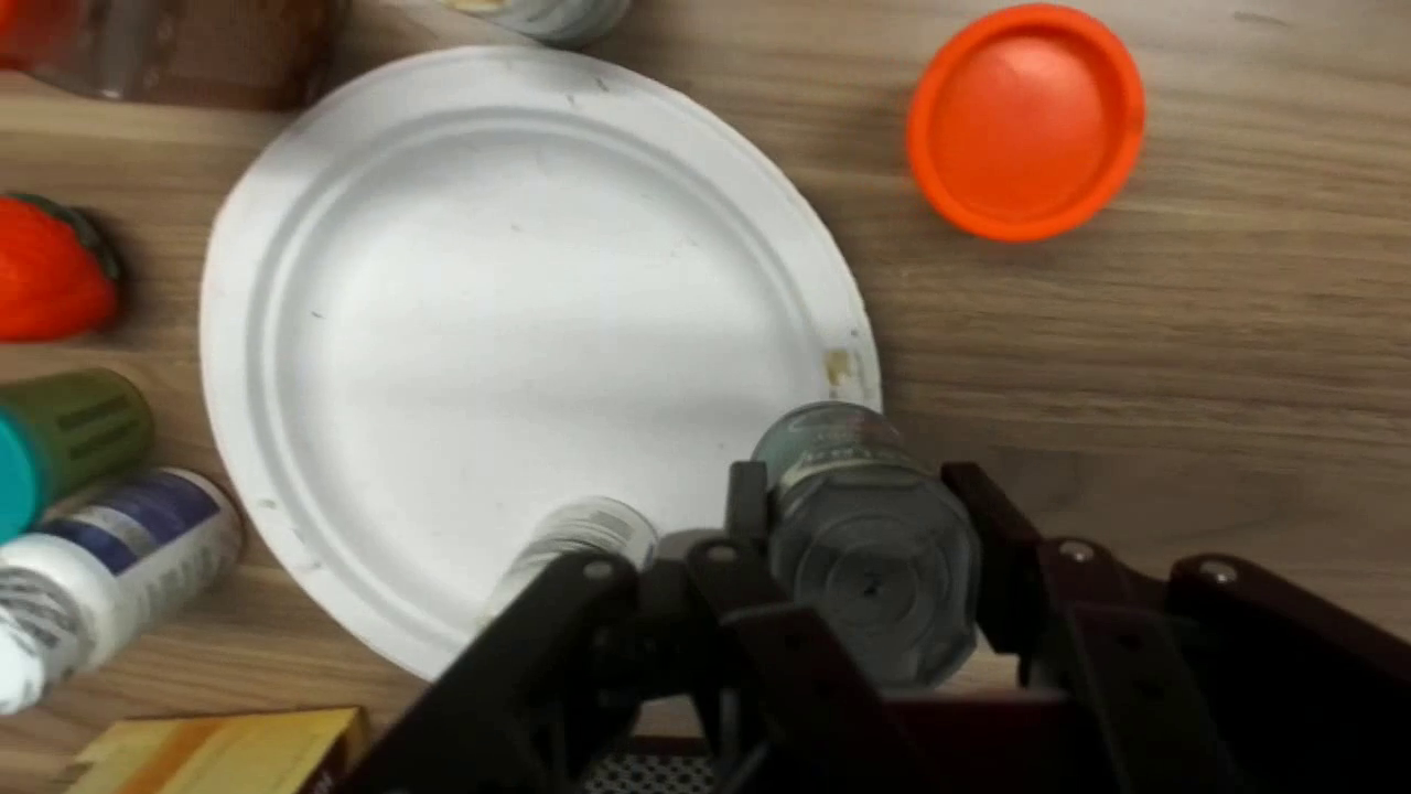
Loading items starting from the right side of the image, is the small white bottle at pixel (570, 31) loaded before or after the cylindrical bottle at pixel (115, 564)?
Before.
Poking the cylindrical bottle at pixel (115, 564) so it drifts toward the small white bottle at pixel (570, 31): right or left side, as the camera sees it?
Left.
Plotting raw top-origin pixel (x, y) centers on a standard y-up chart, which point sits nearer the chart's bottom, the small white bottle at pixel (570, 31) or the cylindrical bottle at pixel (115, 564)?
The small white bottle.
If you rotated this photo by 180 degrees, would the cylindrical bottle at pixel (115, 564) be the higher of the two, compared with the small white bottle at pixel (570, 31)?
Yes.
